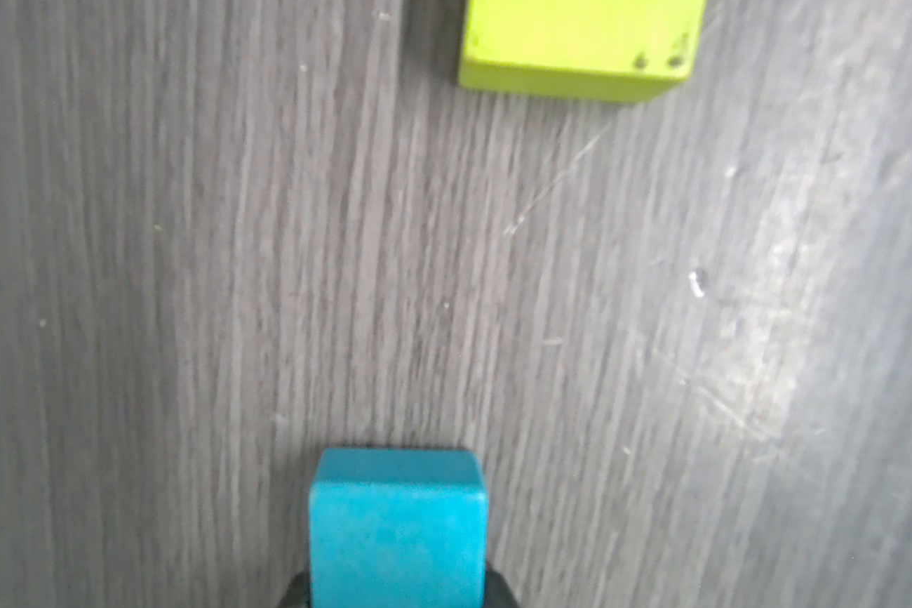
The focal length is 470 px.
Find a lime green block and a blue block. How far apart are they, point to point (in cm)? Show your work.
Lime green block: pixel (584, 8), depth ≈ 5.8 cm
Blue block: pixel (398, 503), depth ≈ 7.1 cm
Gap in the image plane ≈ 6.6 cm
Depth gap = 7.1 - 5.8 = 1.3 cm
Distance = sqrt(gap in the image plane^2 + depth gap^2) = sqrt(6.6^2 + 1.3^2) = 6.7 cm
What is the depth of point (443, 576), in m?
0.073
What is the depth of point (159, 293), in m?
0.085
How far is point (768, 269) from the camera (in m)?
0.075
